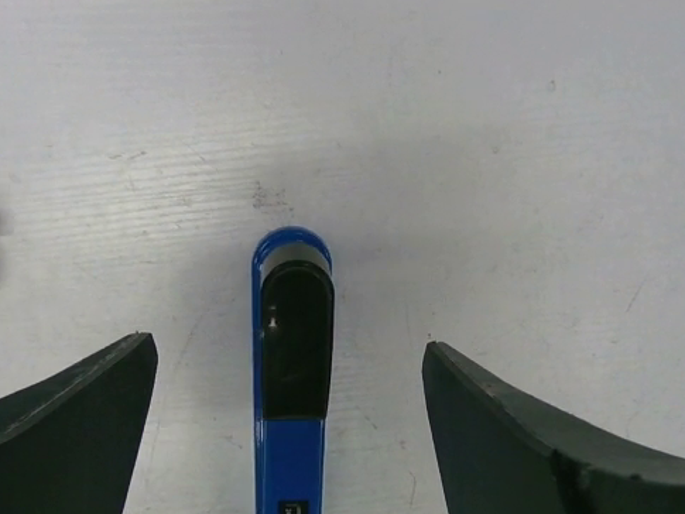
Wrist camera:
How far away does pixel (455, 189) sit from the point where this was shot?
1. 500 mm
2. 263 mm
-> 2
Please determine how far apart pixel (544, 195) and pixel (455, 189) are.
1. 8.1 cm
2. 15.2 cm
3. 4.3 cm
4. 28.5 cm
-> 3
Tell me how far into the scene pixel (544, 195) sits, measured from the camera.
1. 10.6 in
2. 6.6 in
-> 1
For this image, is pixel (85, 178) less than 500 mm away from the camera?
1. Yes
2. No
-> 1
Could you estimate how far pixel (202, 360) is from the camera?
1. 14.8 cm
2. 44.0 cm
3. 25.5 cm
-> 3
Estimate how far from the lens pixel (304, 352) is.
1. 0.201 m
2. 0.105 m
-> 1
